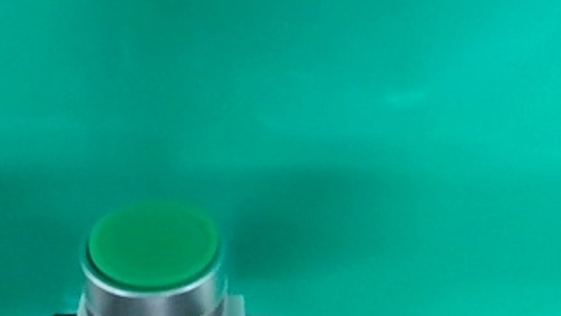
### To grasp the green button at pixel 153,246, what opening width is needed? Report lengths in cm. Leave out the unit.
2.4

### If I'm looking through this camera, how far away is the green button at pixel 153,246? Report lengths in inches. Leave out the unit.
5.0

